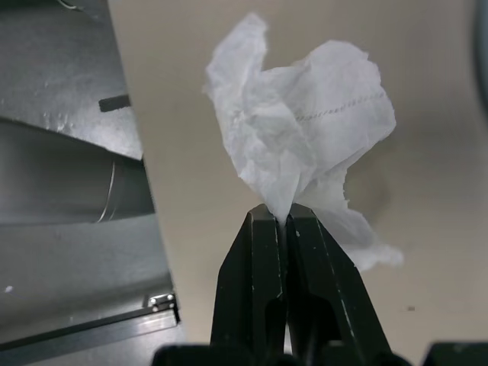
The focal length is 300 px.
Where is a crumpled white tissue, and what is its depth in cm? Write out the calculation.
Position in the image: (302, 126)
Edges: (236, 171), (393, 113)
Span in the image = √((393 − 236)² + (171 − 113)²) = 167 px
Real span ≈ 5.8 cm
Depth = focal length × real span ÷ span in the image = 300 × 5.8 ÷ 167 = 10.4 cm
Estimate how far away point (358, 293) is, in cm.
6.3
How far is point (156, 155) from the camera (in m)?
0.118
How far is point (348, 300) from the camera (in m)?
0.061
